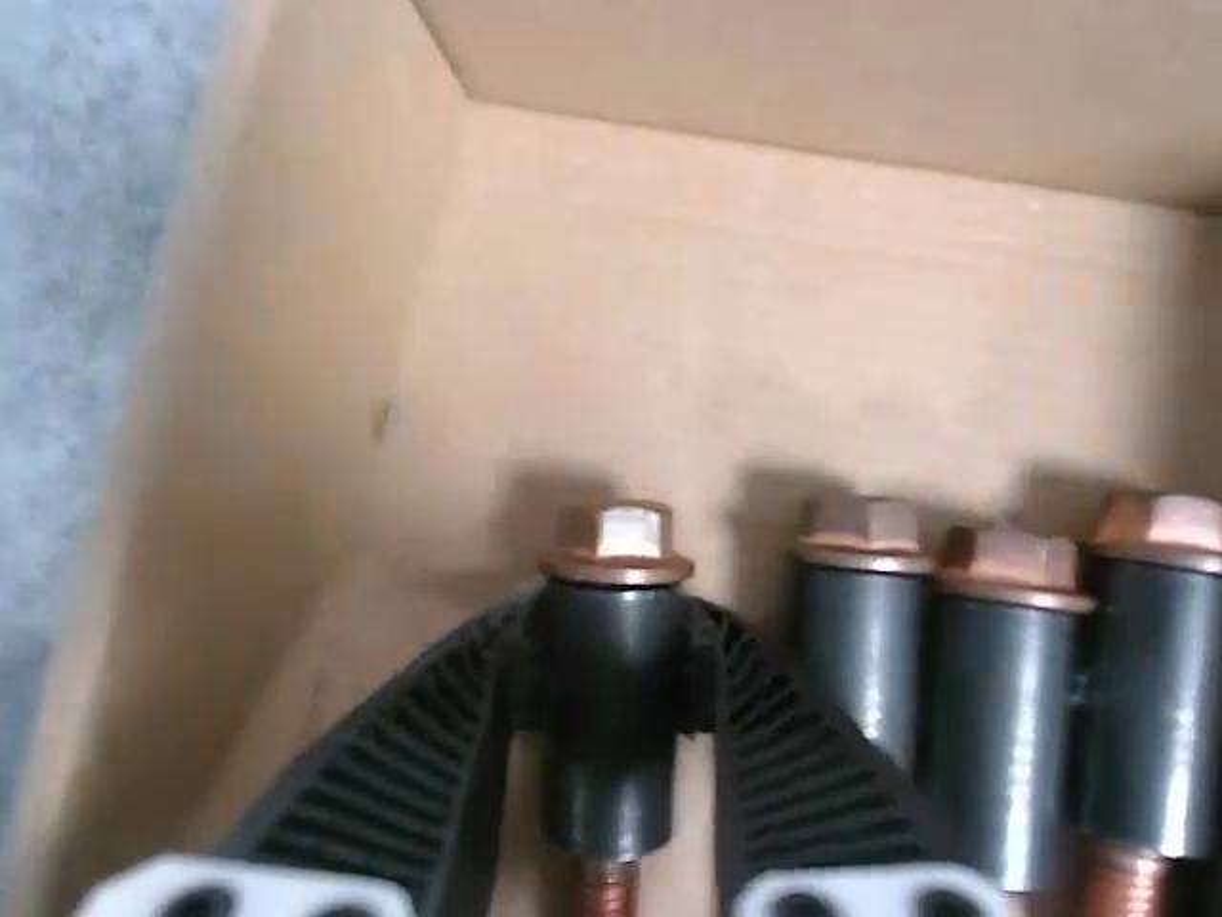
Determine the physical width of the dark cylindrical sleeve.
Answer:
1.7 cm.
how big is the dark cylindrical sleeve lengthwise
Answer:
3.2 cm.
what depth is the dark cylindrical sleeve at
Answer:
10.3 cm.
